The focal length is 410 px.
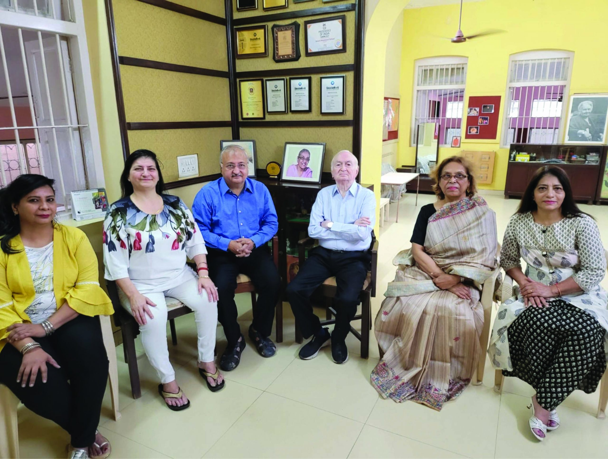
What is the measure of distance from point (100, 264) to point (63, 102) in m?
1.01

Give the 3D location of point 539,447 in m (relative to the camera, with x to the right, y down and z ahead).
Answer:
(1.05, 0.97, 1.85)

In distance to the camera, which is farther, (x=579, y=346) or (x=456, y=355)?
(x=456, y=355)

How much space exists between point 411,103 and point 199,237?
6823 mm

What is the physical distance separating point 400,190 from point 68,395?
559 centimetres

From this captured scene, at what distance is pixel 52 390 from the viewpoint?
1697 mm

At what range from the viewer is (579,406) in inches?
83.3

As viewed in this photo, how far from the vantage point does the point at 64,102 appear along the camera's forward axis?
8.20 feet

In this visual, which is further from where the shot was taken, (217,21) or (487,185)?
(487,185)

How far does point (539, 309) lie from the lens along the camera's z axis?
1999 mm

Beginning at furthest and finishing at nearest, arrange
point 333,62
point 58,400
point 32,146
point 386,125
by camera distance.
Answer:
point 386,125, point 333,62, point 32,146, point 58,400

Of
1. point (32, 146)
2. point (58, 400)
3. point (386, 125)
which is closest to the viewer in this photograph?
point (58, 400)

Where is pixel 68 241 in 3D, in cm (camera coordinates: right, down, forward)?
(-107, 5, 189)

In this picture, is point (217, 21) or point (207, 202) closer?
point (207, 202)

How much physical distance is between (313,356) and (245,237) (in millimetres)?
857

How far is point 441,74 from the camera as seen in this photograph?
788 cm

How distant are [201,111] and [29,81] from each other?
1192mm

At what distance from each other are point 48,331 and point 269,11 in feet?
8.76

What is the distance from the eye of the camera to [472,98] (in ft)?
24.8

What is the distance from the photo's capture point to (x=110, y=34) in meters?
2.50

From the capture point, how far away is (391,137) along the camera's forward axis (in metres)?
7.86

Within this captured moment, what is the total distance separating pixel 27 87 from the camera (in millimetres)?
2316

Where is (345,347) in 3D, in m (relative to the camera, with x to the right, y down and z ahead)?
(0.26, 0.73, 2.55)
